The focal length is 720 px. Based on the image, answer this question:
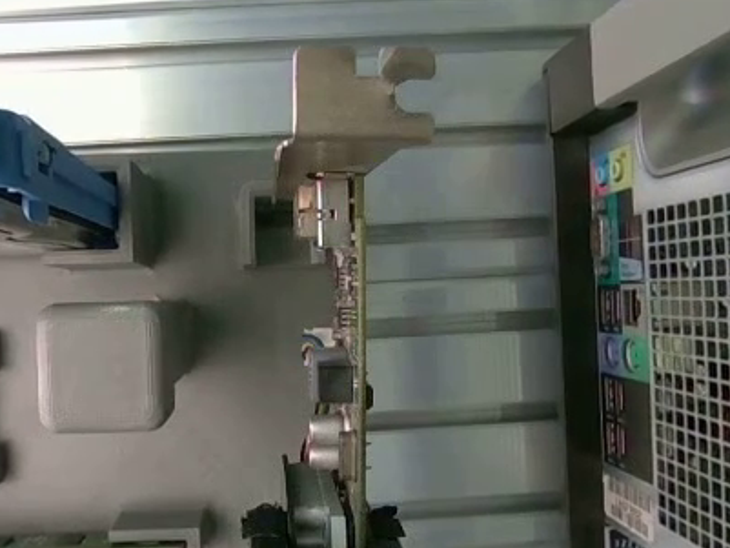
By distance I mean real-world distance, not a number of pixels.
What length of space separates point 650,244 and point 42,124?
0.794ft

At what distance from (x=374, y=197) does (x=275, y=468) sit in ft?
0.400

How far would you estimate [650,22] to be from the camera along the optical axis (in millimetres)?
227

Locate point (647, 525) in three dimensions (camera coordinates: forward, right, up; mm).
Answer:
(268, 102, -92)

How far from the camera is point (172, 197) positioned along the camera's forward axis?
0.960 ft

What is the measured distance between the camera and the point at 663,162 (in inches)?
9.90

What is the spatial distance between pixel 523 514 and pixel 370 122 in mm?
240

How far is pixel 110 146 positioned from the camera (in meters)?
0.297

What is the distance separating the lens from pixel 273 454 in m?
0.295

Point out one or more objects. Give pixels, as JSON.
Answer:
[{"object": "silver bracket", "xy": [341, 110]}]

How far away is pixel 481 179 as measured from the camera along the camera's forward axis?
0.314 m

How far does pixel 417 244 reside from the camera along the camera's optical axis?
0.311 meters

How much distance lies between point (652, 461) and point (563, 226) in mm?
96

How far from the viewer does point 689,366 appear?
0.242m

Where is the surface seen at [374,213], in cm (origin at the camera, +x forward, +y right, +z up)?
(30.9, 0.3, 2.5)

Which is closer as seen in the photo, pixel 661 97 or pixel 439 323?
pixel 661 97

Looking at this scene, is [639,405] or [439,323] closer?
[639,405]

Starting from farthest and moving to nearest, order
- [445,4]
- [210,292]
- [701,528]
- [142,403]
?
[445,4], [210,292], [701,528], [142,403]
